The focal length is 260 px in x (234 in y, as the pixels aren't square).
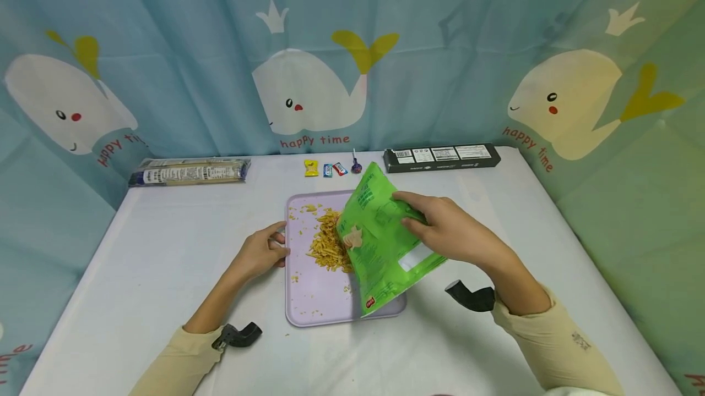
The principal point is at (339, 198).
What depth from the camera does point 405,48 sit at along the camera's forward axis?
1.620 feet

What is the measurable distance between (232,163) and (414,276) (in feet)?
1.660

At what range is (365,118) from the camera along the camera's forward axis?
2.033 feet

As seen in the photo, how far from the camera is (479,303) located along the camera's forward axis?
0.331 m

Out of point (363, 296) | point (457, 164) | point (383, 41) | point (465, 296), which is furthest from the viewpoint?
point (457, 164)

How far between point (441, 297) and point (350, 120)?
0.458 m

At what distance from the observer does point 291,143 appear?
669mm

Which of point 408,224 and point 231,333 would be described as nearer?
point 408,224

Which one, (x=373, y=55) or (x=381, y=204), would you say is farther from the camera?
(x=373, y=55)

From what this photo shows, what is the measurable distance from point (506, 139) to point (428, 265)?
1.954 feet

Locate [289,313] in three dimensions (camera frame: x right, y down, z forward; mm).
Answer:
(-88, 227, 463)

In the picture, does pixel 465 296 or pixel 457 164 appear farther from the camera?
pixel 457 164

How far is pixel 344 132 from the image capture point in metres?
0.655

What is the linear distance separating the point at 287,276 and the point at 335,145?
0.383 metres

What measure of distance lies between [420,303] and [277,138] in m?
0.507

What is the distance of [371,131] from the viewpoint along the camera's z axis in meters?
0.659

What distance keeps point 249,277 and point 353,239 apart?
0.185 metres

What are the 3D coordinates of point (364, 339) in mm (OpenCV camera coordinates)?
(43, 265, 439)

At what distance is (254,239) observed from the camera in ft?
1.532

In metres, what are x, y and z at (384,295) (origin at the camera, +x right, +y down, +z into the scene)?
(0.062, 0.148, 0.359)

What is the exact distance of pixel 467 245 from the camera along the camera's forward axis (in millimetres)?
276

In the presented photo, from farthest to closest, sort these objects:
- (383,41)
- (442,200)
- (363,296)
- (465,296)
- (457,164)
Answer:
(457,164), (383,41), (363,296), (465,296), (442,200)

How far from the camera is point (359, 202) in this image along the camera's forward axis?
445mm
